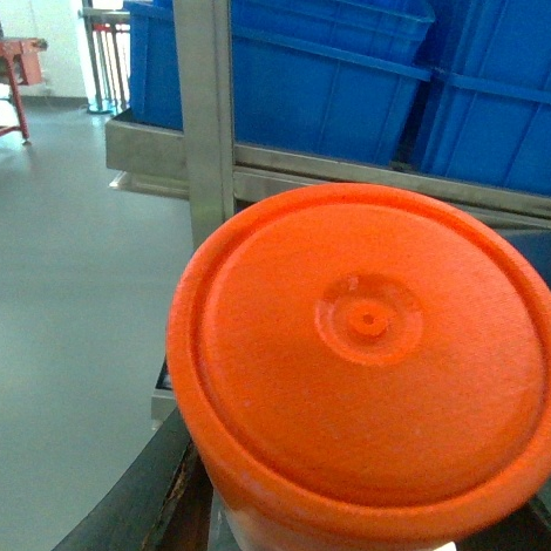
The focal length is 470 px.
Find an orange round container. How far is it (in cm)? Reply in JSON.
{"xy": [373, 366], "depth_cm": 6.2}
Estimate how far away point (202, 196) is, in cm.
68.5
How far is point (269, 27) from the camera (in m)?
0.697
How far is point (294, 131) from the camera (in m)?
0.773
